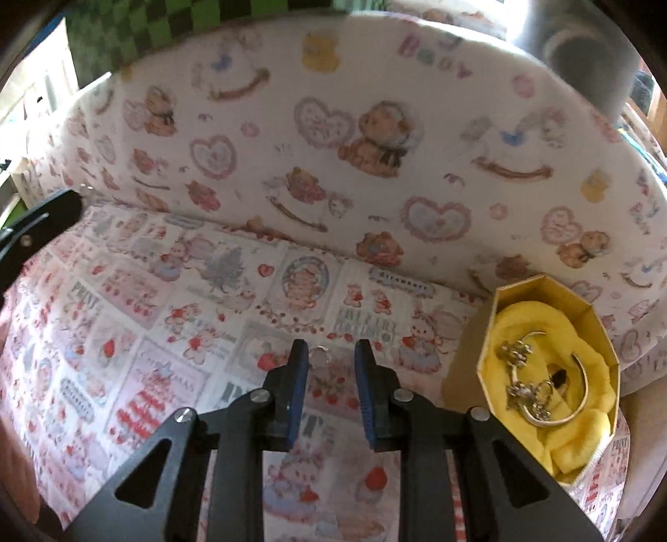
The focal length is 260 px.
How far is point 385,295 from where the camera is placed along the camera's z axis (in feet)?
0.50

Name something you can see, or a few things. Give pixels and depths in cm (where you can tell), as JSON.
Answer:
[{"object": "plain curved bangle", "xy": [584, 387]}, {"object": "many-sided gold box", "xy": [466, 355], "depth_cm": 11.4}, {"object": "small silver ring", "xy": [319, 355]}, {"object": "printed cloth", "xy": [138, 300], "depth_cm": 13.8}]

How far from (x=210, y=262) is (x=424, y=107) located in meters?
0.15

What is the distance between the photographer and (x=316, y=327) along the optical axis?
0.14m

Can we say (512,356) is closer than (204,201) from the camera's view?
Yes

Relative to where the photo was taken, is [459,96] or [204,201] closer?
[459,96]

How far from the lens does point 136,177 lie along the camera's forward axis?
0.508 ft

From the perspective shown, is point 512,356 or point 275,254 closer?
point 512,356

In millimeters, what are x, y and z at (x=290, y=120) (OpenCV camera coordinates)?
(-19, -73, 99)

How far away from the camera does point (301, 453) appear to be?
0.329ft

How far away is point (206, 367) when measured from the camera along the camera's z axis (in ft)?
0.40

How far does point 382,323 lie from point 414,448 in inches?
3.60

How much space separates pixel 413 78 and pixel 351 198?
0.07 m

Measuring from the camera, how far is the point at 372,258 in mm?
161

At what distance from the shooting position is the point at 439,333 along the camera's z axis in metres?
0.14

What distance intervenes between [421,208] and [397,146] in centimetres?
3.5

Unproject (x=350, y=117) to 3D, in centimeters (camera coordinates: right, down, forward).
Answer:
(0.8, -6.8, 9.1)

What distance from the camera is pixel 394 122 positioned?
0.287ft
